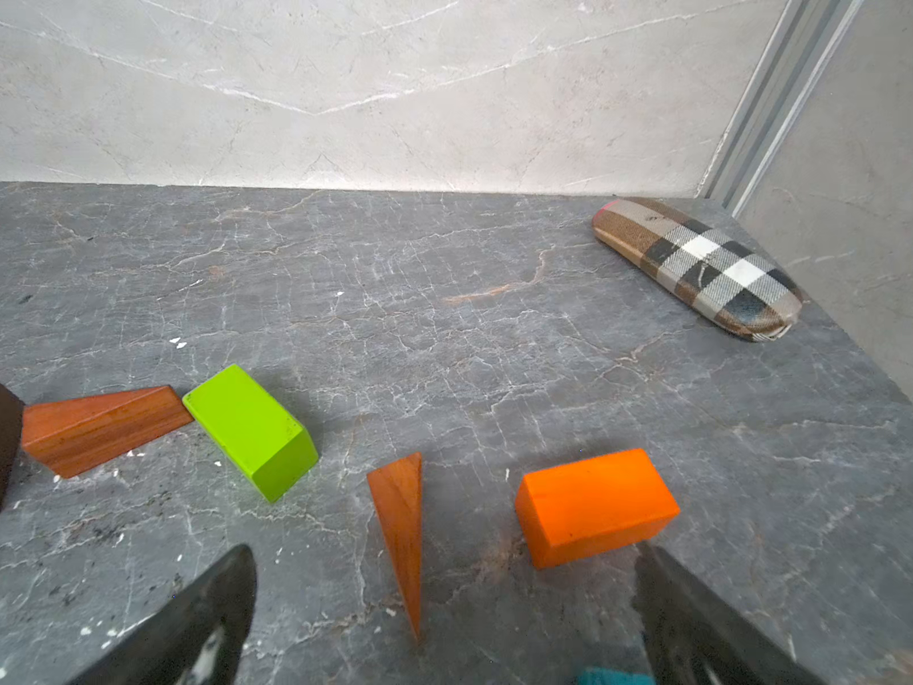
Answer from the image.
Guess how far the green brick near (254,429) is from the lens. 17.8cm.
